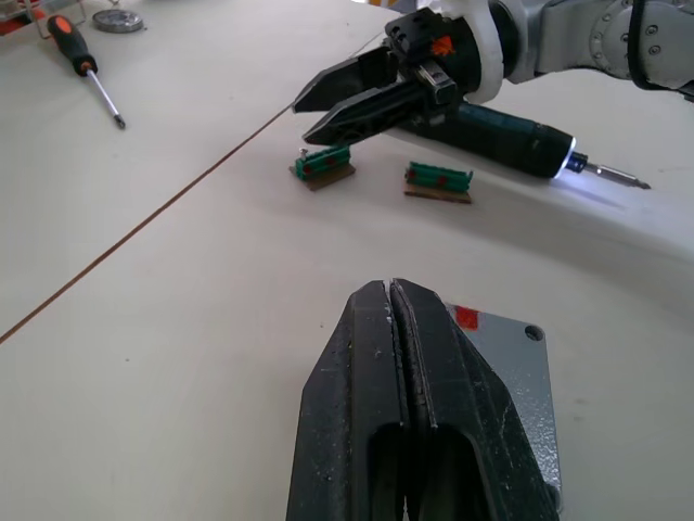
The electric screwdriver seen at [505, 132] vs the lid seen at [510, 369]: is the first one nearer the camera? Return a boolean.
false
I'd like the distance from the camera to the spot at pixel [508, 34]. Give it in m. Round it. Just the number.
0.26
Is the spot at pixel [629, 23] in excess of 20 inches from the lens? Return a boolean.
false
